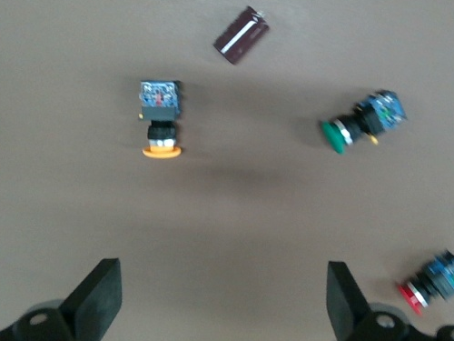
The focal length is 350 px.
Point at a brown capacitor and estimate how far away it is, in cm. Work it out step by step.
Position in the image: (249, 27)
Edge pixels: (222, 55), (261, 14)
Size in pixels = √((261 − 222)² + (55 − 14)²) = 57 px
Actual size ≈ 5.3 cm
Distance from the camera = focal length × actual size ÷ size in pixels = 350 × 5.3 ÷ 57 = 32.5 cm
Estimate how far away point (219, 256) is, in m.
0.42
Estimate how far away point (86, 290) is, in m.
0.12
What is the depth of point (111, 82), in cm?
36.9
